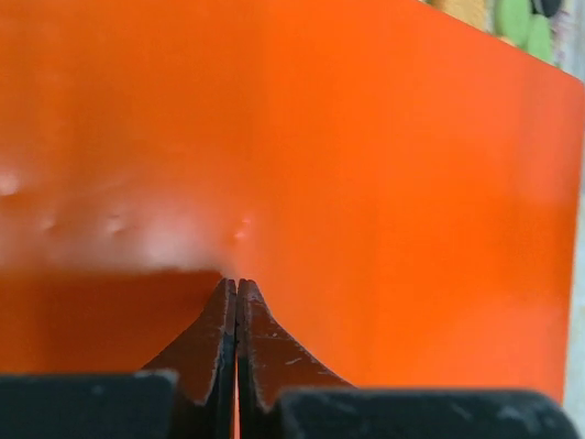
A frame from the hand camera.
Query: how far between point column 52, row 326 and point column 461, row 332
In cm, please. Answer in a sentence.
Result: Measured in 3D, the distance from point column 52, row 326 to point column 461, row 332 is 18.7 cm.
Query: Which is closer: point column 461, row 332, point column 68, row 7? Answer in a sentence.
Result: In the depth comparison of point column 461, row 332 and point column 68, row 7, the closer one is point column 68, row 7.
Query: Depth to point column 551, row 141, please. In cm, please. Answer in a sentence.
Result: The camera's distance to point column 551, row 141 comes out to 27.7 cm.
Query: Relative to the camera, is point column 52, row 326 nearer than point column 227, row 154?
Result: Yes.
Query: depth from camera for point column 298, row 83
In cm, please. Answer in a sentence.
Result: The range from the camera to point column 298, row 83 is 16.9 cm.
